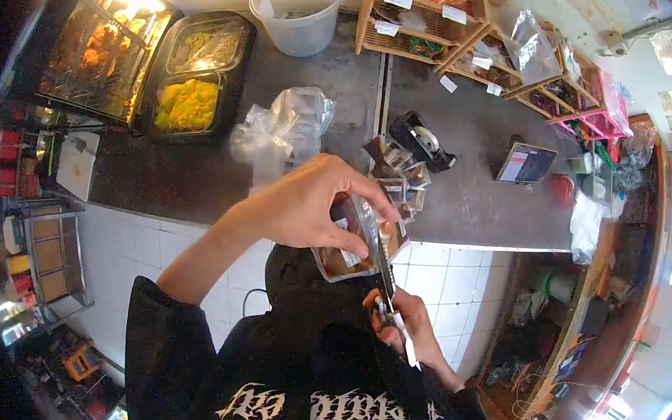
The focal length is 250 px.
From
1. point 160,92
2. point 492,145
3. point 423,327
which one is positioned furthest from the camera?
point 492,145

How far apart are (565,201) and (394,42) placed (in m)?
1.02

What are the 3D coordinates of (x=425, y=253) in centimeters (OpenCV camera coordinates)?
(60.6, 29.9, 157.3)

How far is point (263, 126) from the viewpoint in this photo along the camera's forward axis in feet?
1.89

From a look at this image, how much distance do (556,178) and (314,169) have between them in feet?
3.76

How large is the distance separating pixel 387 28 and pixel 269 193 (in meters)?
0.56

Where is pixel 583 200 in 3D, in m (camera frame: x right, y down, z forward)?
(1.191, -0.042, 0.729)

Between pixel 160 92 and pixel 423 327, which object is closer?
pixel 423 327

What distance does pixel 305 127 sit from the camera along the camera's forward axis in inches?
24.70

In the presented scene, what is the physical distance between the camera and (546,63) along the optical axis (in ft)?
1.18

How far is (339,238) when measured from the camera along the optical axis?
0.22m

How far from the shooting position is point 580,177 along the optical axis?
2.399 ft

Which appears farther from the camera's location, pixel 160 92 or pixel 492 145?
pixel 492 145

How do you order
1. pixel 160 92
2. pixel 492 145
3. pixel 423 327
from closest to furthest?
pixel 423 327 < pixel 160 92 < pixel 492 145

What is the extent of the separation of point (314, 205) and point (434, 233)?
62.5cm

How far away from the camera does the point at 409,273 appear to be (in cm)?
157.6

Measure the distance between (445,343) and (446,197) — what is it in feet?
4.98

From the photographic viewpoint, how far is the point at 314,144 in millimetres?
655

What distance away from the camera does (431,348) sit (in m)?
0.28

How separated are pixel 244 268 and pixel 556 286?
228.1cm

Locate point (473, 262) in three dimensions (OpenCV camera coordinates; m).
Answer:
(1.029, 0.399, 1.616)

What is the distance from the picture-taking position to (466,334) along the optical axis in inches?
64.33

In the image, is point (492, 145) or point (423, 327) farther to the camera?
point (492, 145)
